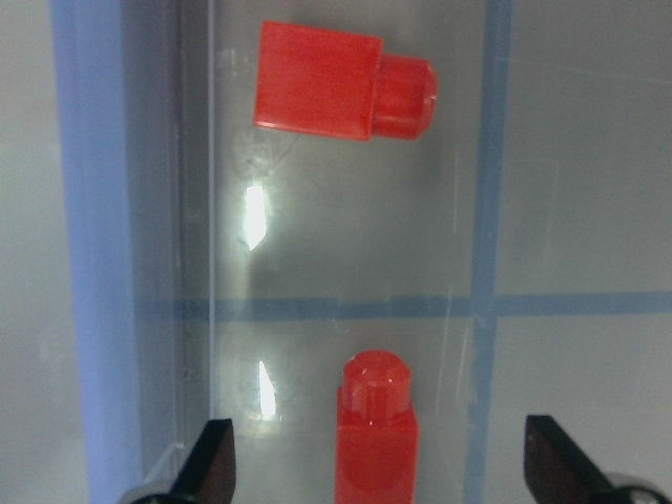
the red block at column 377, row 431 depth estimate ... 19.6 cm
depth at point column 370, row 360 ... 21.1 cm
